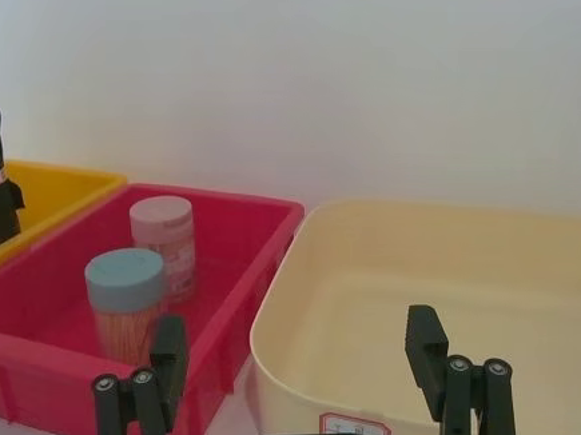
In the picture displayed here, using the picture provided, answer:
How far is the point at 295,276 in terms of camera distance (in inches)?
15.00

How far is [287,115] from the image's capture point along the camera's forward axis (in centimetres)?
50.2

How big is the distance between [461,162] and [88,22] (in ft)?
1.267

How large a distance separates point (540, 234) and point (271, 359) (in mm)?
252

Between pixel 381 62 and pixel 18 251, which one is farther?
pixel 381 62

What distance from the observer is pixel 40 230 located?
1.338 ft

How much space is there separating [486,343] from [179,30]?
38.4 centimetres

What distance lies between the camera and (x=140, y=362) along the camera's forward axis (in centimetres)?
33.7

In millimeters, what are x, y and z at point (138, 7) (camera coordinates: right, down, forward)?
(-145, -201, 494)

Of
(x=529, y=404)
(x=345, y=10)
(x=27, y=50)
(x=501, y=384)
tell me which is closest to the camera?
(x=501, y=384)

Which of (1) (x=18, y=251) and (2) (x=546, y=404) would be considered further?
(1) (x=18, y=251)

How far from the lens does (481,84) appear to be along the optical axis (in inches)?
17.57

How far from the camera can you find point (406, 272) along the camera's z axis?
1.537 feet

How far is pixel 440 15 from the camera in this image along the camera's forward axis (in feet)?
1.413

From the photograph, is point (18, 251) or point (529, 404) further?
point (18, 251)

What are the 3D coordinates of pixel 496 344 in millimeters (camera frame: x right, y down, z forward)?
(155, 96, 402)

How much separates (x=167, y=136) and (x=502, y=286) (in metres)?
0.355

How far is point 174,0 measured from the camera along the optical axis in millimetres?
481

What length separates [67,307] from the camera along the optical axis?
42.1 centimetres

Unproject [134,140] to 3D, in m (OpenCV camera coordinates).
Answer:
(-0.169, -0.083, 0.564)

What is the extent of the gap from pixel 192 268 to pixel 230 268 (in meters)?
0.056

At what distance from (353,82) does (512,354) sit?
0.260m

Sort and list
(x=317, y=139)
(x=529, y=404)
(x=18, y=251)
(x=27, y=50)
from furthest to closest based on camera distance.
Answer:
1. (x=27, y=50)
2. (x=317, y=139)
3. (x=18, y=251)
4. (x=529, y=404)
